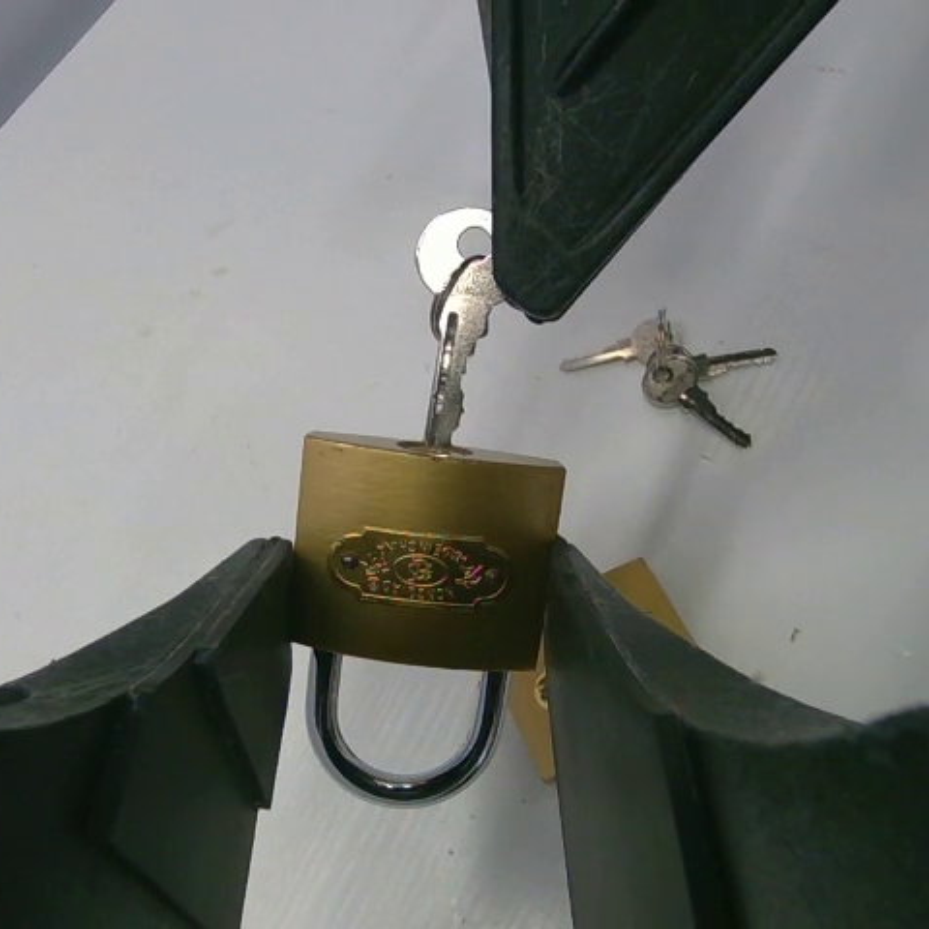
The estimated width of the padlock at (420, 542) is 5 cm.
The scene depth at the padlock at (420, 542) is 13 cm.
